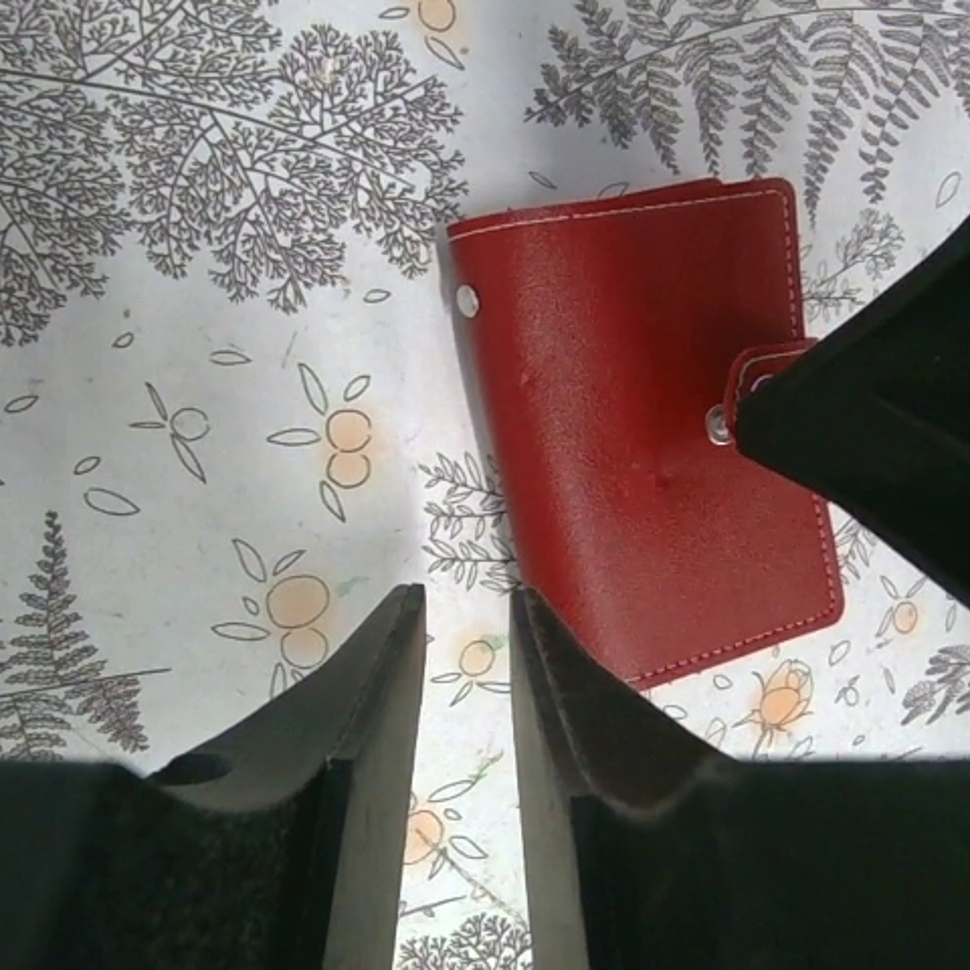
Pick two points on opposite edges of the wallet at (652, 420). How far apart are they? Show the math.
Actual size ≈ 10.3 cm
Edge pixels: (616, 198), (693, 671)
Apparent size = √((693 − 616)² + (671 − 198)²) = 479 px
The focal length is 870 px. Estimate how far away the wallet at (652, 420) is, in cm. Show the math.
Depth = focal length × actual size / apparent size = 870 × 10.3 / 479 = 18.7 cm
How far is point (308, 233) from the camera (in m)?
0.17
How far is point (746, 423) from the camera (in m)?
0.17
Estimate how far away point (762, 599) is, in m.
0.20
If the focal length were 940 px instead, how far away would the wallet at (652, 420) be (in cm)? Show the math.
Depth = focal length × actual size / apparent size = 940 × 10.3 / 479 = 20.2 cm
